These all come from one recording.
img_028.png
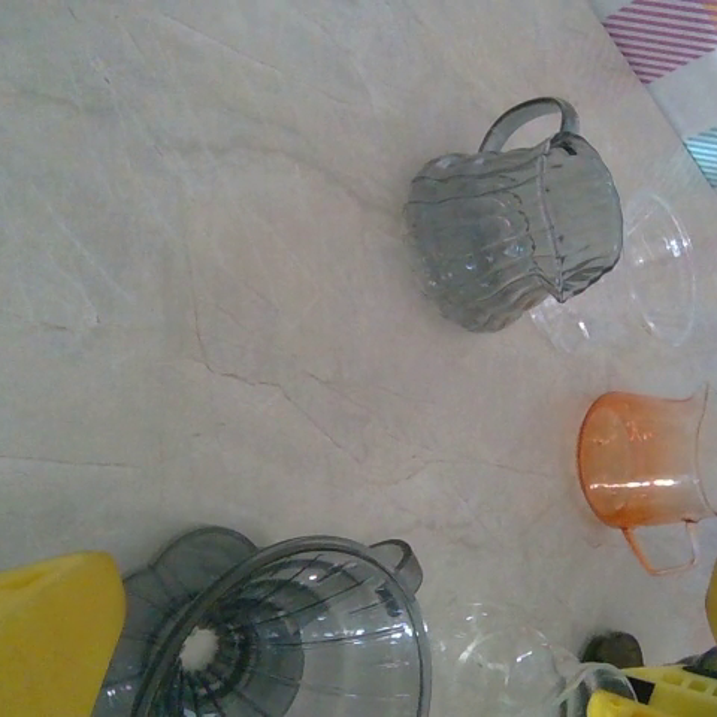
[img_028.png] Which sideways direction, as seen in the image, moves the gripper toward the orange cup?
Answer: right
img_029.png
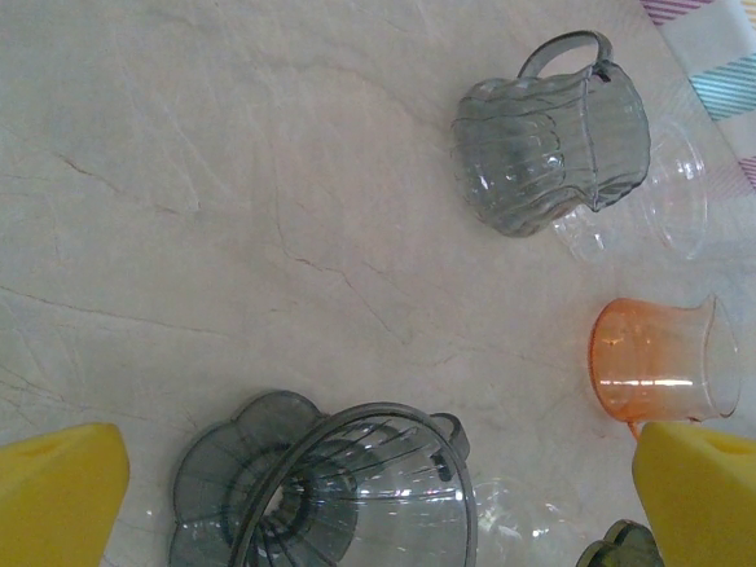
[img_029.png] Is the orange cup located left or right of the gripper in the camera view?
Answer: right
